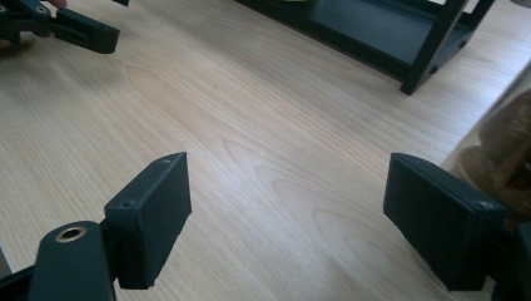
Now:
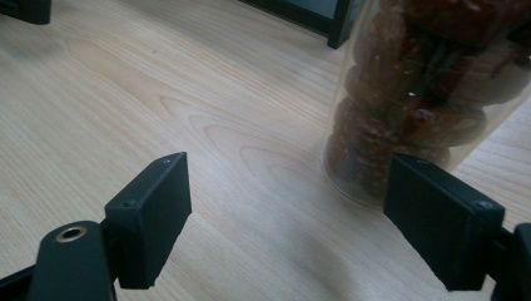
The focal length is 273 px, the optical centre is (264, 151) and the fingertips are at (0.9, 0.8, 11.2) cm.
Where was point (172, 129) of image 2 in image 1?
[237, 181]
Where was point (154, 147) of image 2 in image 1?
[218, 201]
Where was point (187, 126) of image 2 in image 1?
[253, 178]
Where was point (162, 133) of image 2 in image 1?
[226, 184]
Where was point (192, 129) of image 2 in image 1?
[258, 183]
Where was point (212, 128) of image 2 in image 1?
[280, 183]
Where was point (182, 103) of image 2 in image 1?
[247, 150]
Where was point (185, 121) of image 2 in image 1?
[251, 171]
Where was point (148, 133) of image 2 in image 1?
[212, 183]
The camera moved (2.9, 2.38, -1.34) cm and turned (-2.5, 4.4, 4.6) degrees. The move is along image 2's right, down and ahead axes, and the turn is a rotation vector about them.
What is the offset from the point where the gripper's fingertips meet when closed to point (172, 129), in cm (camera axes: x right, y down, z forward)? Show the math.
In image 1: (237, 181)
Lens distortion: small
Corrected for the turn = (237, 181) rotated by (2.5, -4.4, -4.6) degrees = (218, 172)
Disparity in x = 218 - 172 = 46 px
Pixels from centre = 218 - 264 = -46 px
Depth = (focal length · move right - pixels from centre · move ahead) / disparity = (273 · 2.9 - (-46) · (-1.34)) / 46 = (791.7 - 61.64) / 46 = 730.06 / 46 = 15.9 cm
Right of the camera = (x - centre x) · depth / focal length = (172 - 264) · 15.9 / 273 = -5.4 cm
Down from the camera = (y - centre y) · depth / focal length = (129 - 151) · 15.9 / 273 = -1.3 cm
Offset = (right, down, depth) - fingertips = (-5.4, -1.3, 15.9) - (0.9, 0.8, 11.2) = (-6.3, -2.1, 4.7) cm
If I closed now, would that point be between the fingertips? no
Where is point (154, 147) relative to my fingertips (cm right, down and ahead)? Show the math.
In image 1: (218, 201)
Lens distortion: small
Corrected for the turn = (218, 201) rotated by (2.5, -4.4, -4.6) degrees = (200, 194)
Disparity in y = 194 - 147 = 47 px
Pixels from centre = 194 - 151 = 43 px
Depth = (focal length · move down - pixels from centre · move ahead) / disparity = (273 · 2.38 - 43 · (-1.34)) / 47 = (649.74 - (-57.62)) / 47 = 707.36 / 47 = 15.1 cm
Right of the camera = (x - centre x) · depth / focal length = (154 - 264) · 15.1 / 273 = -6.1 cm
Down from the camera = (y - centre y) · depth / focal length = (147 - 151) · 15.1 / 273 = -0.2 cm
Offset = (right, down, depth) - fingertips = (-6.1, -0.2, 15.1) - (0.9, 0.8, 11.2) = (-7.0, -1.0, 3.9) cm
If I closed now, would that point be between the fingertips? no
